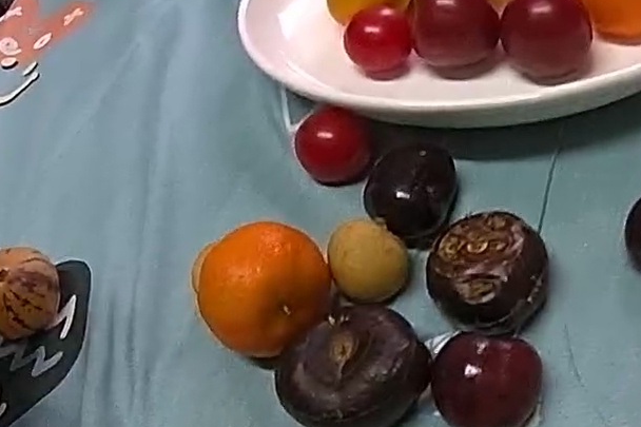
<question>A hand reaching in from which edge of the photo is more likely to knock the dark red plum, right or left? Format: JSON</question>
<answer>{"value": "right"}</answer>
<question>Because of the dark red plum, which side of the frame is the safe lane, left or right? Format: JSON</question>
<answer>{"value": "left"}</answer>
